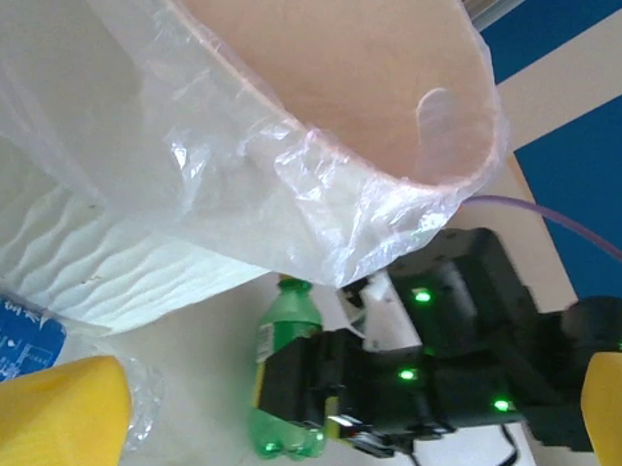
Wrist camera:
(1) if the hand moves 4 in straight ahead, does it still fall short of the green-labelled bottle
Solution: yes
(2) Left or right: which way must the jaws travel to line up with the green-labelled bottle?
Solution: left
